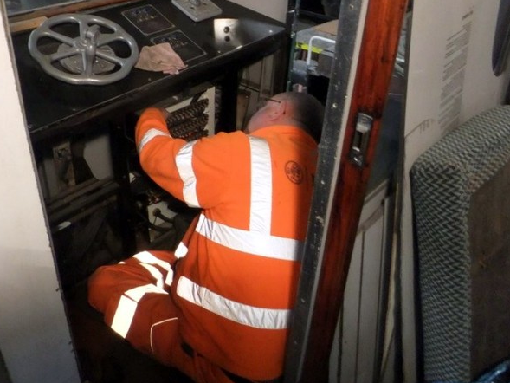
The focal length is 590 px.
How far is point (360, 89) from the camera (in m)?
1.104
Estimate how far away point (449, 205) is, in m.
1.409
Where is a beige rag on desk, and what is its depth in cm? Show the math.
Position in the image: (159, 59)
Endpoints: (139, 56), (184, 63)
Size in pixels = sqrt((184 - 139)^2 + (63 - 56)^2) = 46 px
Actual size: about 16.3 cm
Distance from the camera = focal length * actual size / size in pixels = 590 * 16.3 / 46 = 209.1 cm
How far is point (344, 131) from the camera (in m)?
1.153
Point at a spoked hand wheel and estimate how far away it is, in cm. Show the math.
Position in the image: (83, 49)
Endpoints: (29, 42), (137, 57)
Size in pixels = sqrt((137 - 29)^2 + (57 - 42)^2) = 109 px
Actual size: about 38.5 cm
Distance from the camera = focal length * actual size / size in pixels = 590 * 38.5 / 109 = 208.4 cm
